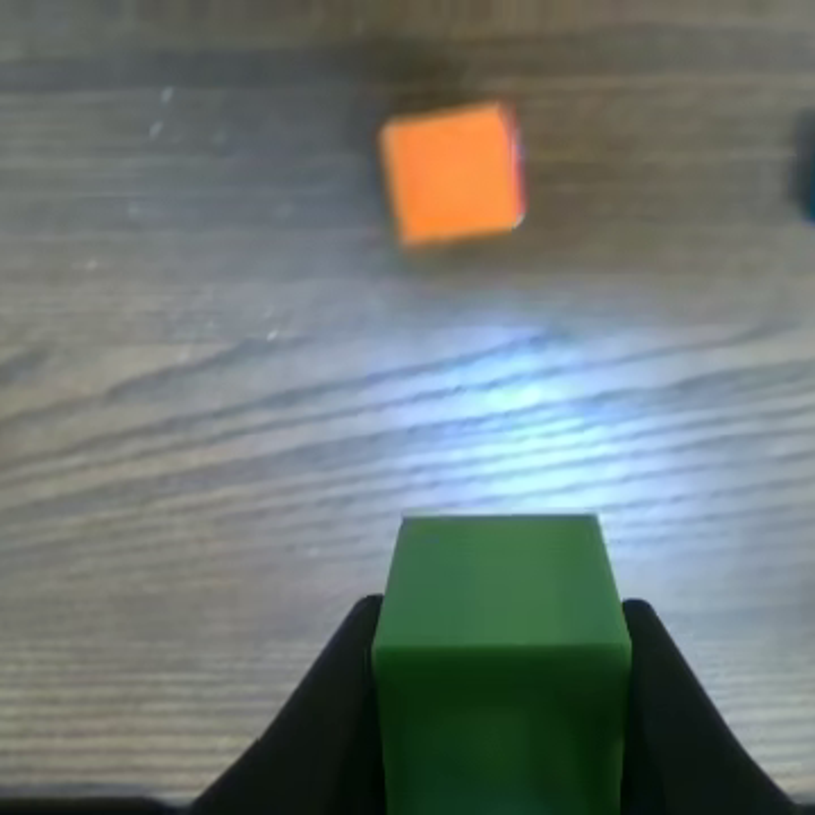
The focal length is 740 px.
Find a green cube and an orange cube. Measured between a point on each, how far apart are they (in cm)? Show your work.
Green cube: pixel (503, 646), depth ≈ 7.6 cm
Orange cube: pixel (449, 148), depth ≈ 18.1 cm
Difference across the image ≈ 9.0 cm
Depth difference = 18.1 - 7.6 = 10.5 cm
Distance = √(difference across the image² + depth difference²) = √(9.0² + 10.5²) = 13.8 cm
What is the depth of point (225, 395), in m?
0.263
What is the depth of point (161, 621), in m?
0.293
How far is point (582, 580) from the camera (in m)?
0.085
